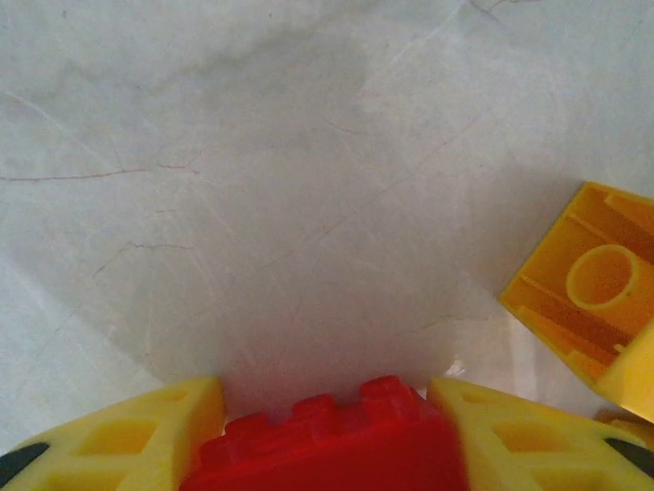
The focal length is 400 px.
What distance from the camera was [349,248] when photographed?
0.273 ft

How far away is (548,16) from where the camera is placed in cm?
7.1

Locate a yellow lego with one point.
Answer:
(588, 297)

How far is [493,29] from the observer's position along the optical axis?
71 mm

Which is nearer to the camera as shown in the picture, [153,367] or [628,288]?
[628,288]

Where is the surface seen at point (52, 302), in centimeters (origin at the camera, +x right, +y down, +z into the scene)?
(-5.5, 1.1, 8.2)

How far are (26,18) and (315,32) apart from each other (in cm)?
4.7

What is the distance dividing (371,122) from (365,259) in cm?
2.8

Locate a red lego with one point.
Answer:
[327, 450]

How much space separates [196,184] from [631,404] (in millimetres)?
82

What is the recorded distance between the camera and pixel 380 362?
9.4cm

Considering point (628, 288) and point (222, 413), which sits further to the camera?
point (222, 413)

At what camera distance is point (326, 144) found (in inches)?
2.98

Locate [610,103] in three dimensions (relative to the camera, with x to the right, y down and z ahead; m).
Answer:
(0.057, -0.028, 0.078)

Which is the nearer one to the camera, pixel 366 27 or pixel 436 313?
pixel 366 27

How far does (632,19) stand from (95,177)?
103 mm

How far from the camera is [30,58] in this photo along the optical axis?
67 mm

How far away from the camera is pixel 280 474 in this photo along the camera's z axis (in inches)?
2.80

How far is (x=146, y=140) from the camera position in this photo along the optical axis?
0.073 m
